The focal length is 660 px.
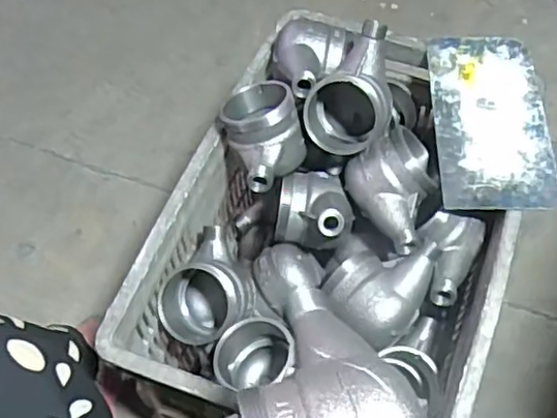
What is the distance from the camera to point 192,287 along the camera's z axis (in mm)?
781

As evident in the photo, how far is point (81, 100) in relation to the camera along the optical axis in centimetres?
131.4

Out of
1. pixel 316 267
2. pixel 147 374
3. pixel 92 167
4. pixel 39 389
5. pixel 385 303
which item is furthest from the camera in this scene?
pixel 92 167

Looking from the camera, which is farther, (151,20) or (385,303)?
(151,20)

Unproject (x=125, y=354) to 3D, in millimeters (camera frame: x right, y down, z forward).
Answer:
(-140, 134, 617)

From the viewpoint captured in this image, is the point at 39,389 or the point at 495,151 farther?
the point at 495,151

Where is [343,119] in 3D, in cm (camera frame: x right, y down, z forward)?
(7.8, -10.7, 78.7)

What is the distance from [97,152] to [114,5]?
408 mm

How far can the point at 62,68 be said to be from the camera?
1.368m

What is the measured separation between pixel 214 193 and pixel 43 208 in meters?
0.490

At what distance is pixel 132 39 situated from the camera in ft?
4.561

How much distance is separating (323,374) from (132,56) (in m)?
1.163

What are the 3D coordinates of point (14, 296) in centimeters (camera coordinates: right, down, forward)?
(-41.9, 13.9, 107.8)

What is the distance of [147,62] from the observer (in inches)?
53.01

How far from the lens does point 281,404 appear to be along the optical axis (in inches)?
11.84

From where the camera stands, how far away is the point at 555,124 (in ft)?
3.814

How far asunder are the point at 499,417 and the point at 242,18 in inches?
37.10

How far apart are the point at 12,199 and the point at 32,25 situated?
1.529 feet

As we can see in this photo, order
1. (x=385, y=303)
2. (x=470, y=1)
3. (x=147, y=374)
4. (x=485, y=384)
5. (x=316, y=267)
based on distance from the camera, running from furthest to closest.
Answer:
(x=470, y=1), (x=485, y=384), (x=316, y=267), (x=385, y=303), (x=147, y=374)

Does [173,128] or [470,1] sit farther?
[470,1]

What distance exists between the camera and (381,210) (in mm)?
706

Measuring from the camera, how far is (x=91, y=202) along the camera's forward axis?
116.1 centimetres

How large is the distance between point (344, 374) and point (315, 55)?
532mm
